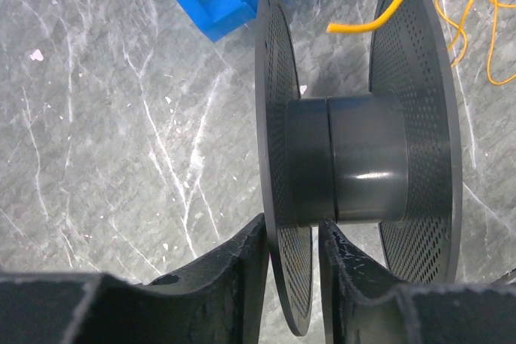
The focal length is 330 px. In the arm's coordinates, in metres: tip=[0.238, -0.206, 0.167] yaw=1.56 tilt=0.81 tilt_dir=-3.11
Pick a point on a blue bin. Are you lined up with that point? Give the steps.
Blue bin: pixel (218, 15)
Where the gripper would land if it went straight down: (294, 219)
Error right in the image ≈ -0.066 m
Error up in the image ≈ 0.136 m
Image right, in the arm's axes = (cos(yaw), sin(yaw)) = (cos(1.56), sin(1.56)) = (0.011, 1.000)
Image up, in the arm's axes = (-sin(yaw), cos(yaw)) = (-1.000, 0.011)
Move = error right · image right + error up · image up = -0.066 · (0.011, 1.000) + 0.136 · (-1.000, 0.011) = (-0.137, -0.065) m
Target = tip + move = (0.238, -0.206) + (-0.137, -0.065) = (0.101, -0.271) m
Length of the move = √((-0.137)² + (-0.065)²) = 0.152 m
Lined up (within 0.02 m)? 0.152 ≥ 0.02, so no
